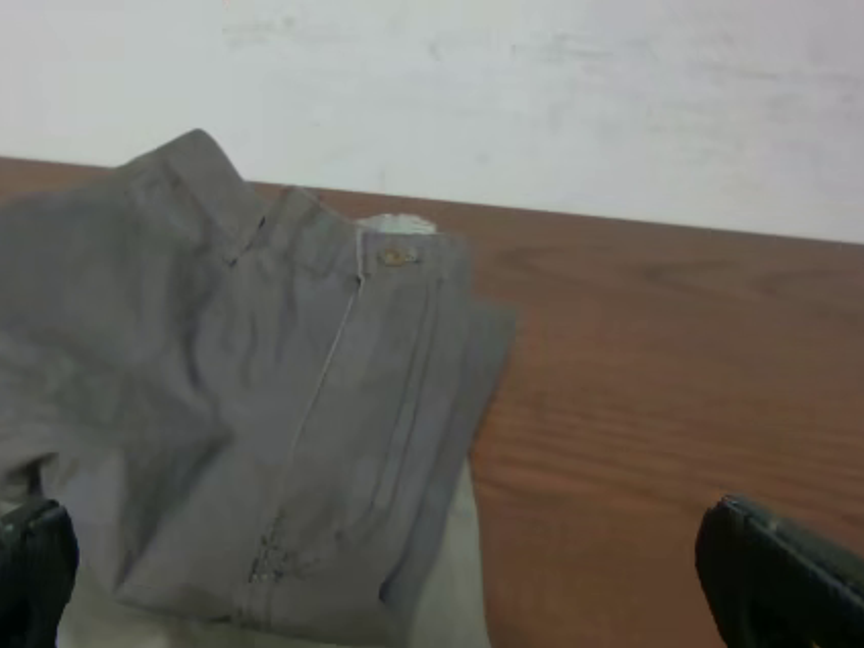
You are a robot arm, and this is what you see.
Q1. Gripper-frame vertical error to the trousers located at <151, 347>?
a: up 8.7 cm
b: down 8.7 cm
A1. b

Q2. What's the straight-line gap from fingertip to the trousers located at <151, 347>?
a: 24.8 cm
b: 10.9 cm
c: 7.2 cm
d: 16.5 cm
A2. a

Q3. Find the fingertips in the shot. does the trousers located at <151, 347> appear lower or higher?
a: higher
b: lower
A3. a

